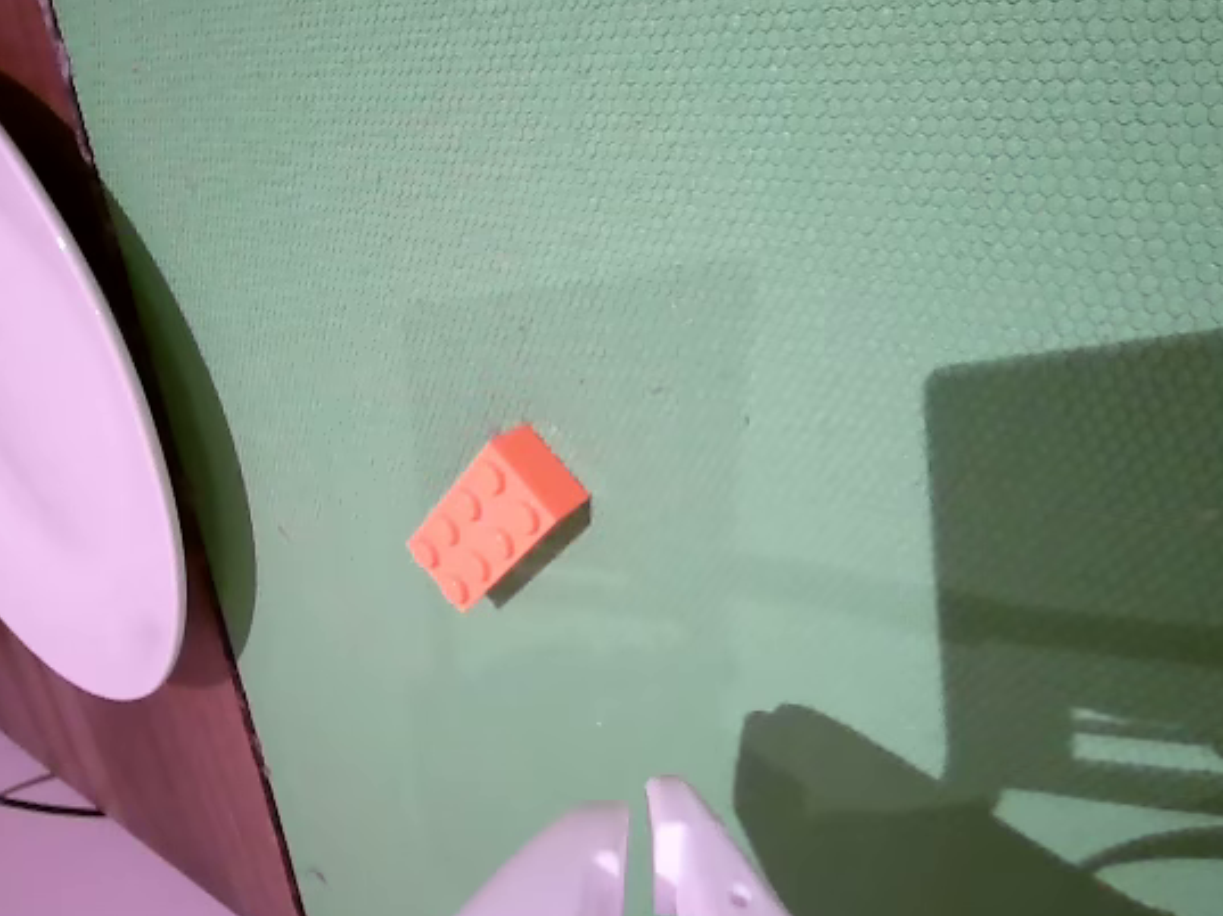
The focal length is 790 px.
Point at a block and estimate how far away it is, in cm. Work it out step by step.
Pixel: (518, 493)
Edges: (458, 479), (526, 553)
Size in the image = √((526 - 458)² + (553 - 479)²) = 100 px
Physical size ≈ 1.8 cm
Distance = focal length · physical size / size in the image = 790 · 1.8 / 100 = 14.2 cm
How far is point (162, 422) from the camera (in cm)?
21.3
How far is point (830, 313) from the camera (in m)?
0.100
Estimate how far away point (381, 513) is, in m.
0.170
